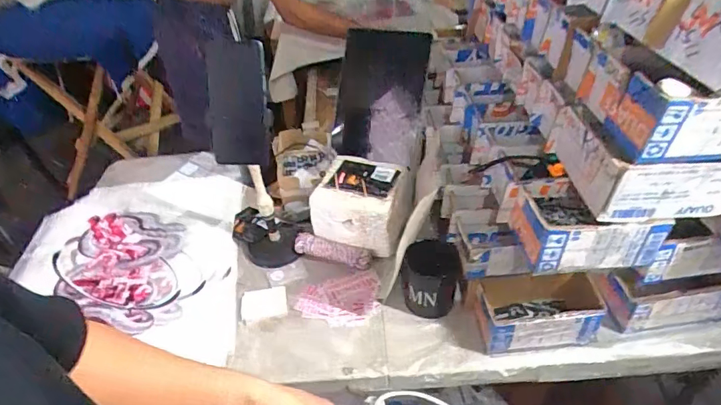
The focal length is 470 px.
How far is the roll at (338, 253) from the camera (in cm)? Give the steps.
Opposite edges: (294, 241), (371, 261)
Real span ~ 13.8 cm
Span in the image = sqrt((371 - 294)**2 + (261 - 241)**2) = 80 px
Depth = focal length * real span / span in the image = 470 * 13.8 / 80 = 81.1 cm
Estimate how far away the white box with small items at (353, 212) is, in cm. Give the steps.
Opposite edges: (313, 191), (405, 222)
Real span ~ 17.5 cm
Span in the image = sqrt((405 - 313)**2 + (222 - 191)**2) = 97 px
Depth = focal length * real span / span in the image = 470 * 17.5 / 97 = 84.8 cm
